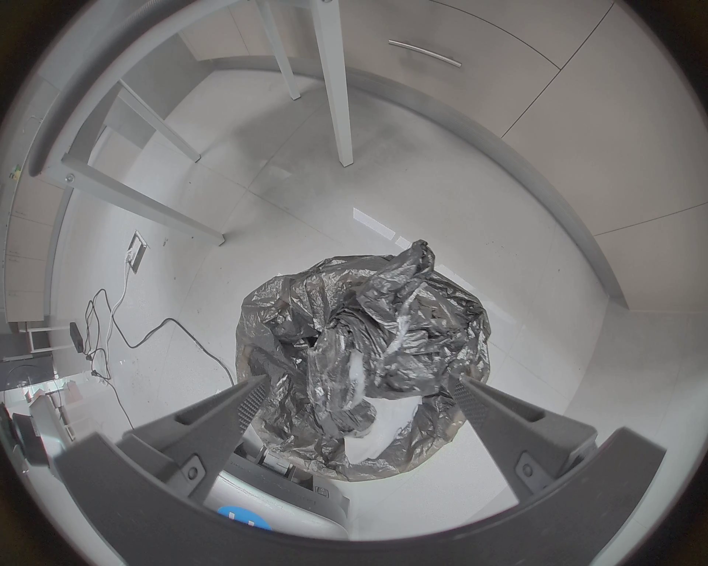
Estimate the distance from the camera to the spot at pixel (524, 338).
Answer: 39.6 cm
Estimate the distance from the camera to the spot at pixel (260, 205).
Answer: 42.2 cm
Estimate the distance from the camera to the spot at pixel (203, 320).
Answer: 41.1 cm
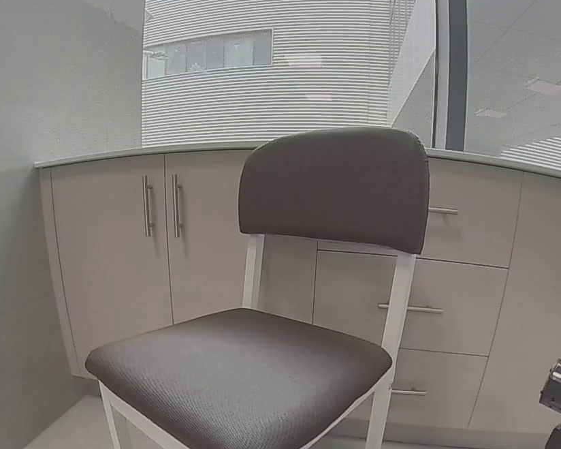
Estimate the distance from the camera to the spot at pixel (117, 91).
Answer: 129.6 cm
Estimate the distance from the camera to the spot at pixel (95, 251).
Answer: 91.7 cm
Estimate the distance from the camera to the spot at pixel (557, 144).
Answer: 109.8 cm
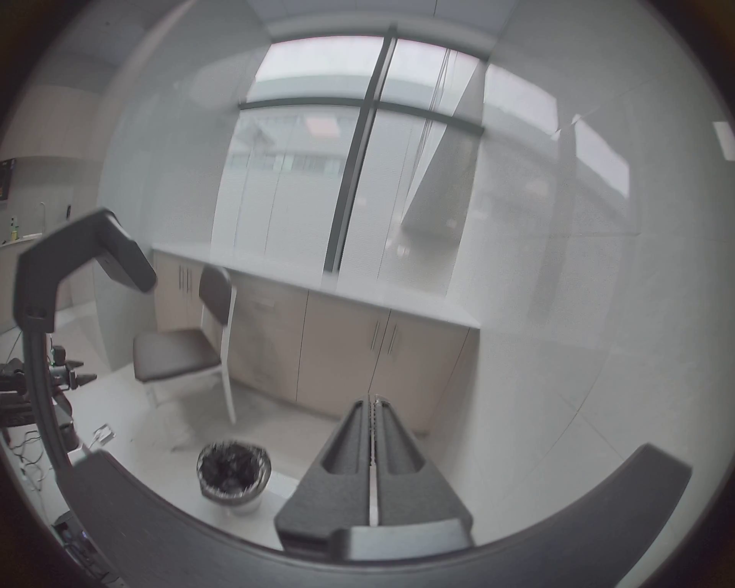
Estimate the distance from the camera to the spot at pixel (482, 221).
Answer: 97.6 cm
Estimate the distance from the camera to the spot at pixel (223, 253).
Answer: 118.6 cm
Estimate the distance from the camera to the spot at pixel (441, 294).
Answer: 134.8 cm
